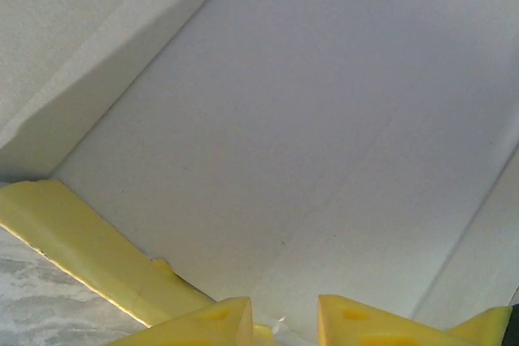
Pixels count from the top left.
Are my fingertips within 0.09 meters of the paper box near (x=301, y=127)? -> yep
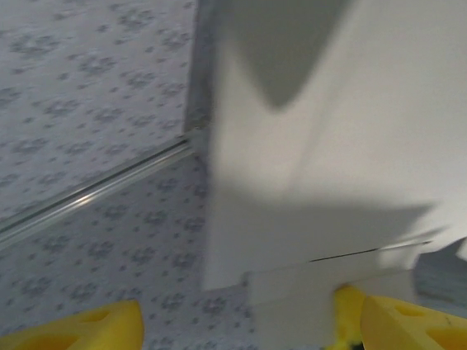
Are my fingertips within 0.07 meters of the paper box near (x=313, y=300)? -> nope
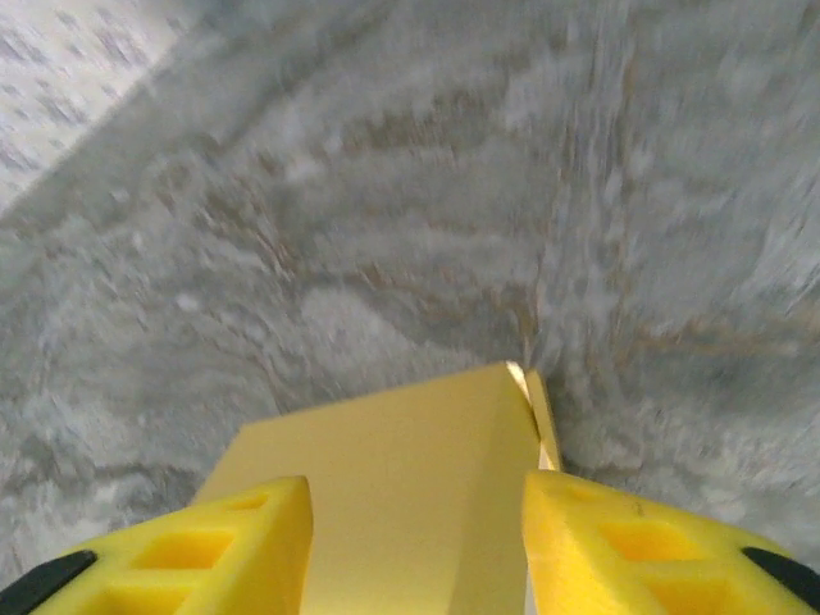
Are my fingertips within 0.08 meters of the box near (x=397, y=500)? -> nope
